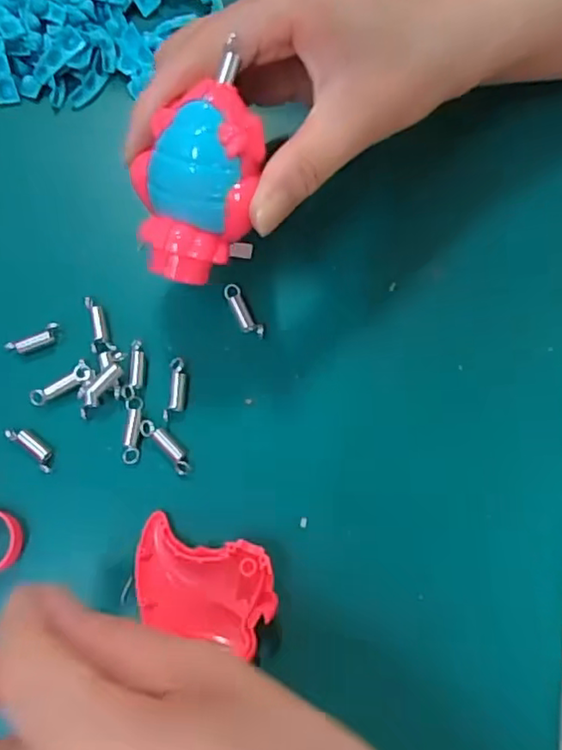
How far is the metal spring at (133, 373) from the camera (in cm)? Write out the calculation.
Opposite edges: (140, 341), (129, 400)
True size ~ 2.6 cm
Size in pixels = sqrt((140 - 129)**2 + (400 - 341)**2) = 60 px
Focal length ~ 610 px
Distance from the camera = focal length * true size / size in pixels = 610 * 2.6 / 60 = 26.4 cm
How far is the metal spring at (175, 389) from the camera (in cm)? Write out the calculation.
Opposite edges: (177, 357), (169, 421)
True size ~ 2.8 cm
Size in pixels = sqrt((177 - 169)**2 + (421 - 357)**2) = 64 px
Distance from the camera = focal length * true size / size in pixels = 610 * 2.8 / 64 = 26.7 cm
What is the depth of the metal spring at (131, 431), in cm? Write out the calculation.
Opposite edges: (135, 396), (130, 465)
True size ~ 2.9 cm
Size in pixels = sqrt((135 - 130)**2 + (465 - 396)**2) = 69 px
Distance from the camera = focal length * true size / size in pixels = 610 * 2.9 / 69 = 25.6 cm
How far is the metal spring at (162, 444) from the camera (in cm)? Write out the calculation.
Opposite edges: (142, 420), (190, 471)
True size ~ 3.0 cm
Size in pixels = sqrt((190 - 142)**2 + (471 - 420)**2) = 70 px
Distance from the camera = focal length * true size / size in pixels = 610 * 3.0 / 70 = 26.1 cm
